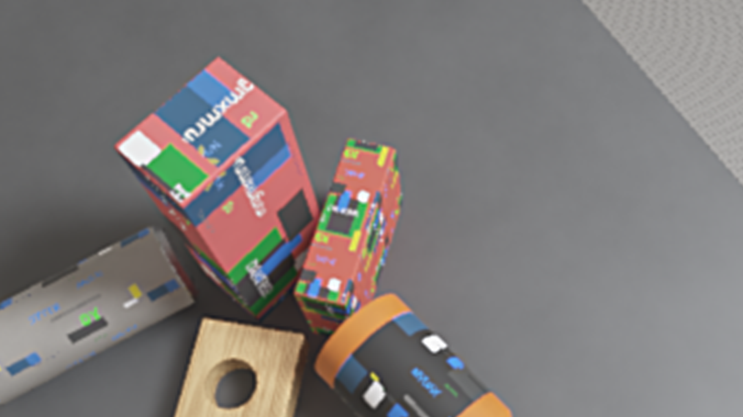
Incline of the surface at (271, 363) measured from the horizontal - 0 degrees
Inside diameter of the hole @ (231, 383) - 3 centimetres
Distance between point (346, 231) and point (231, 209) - 8 centimetres
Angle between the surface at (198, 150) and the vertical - 90 degrees
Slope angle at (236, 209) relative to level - 90 degrees
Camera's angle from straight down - 27 degrees
